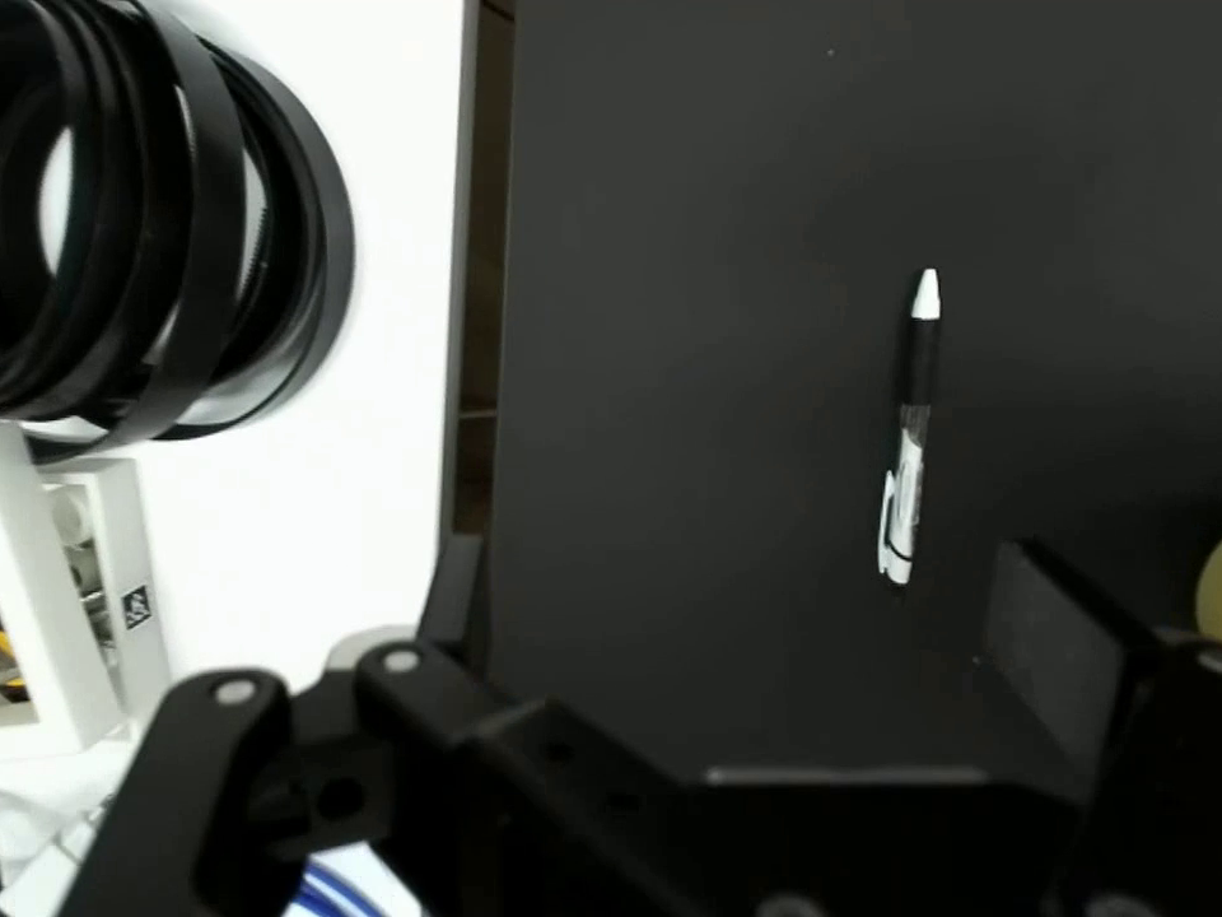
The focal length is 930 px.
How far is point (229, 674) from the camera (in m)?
0.108
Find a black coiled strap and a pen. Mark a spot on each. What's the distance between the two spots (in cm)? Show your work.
Black coiled strap: at (126, 335), depth ≈ 40.0 cm
Pen: at (901, 485), depth ≈ 38.5 cm
Difference in the image plane ≈ 33.3 cm
Depth difference = 40.0 - 38.5 = 1.5 cm
Total distance = √(difference in the image plane² + depth difference²) = √(33.3² + 1.5²) = 33.3 cm
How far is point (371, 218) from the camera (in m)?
0.450
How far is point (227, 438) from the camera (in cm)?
49.6
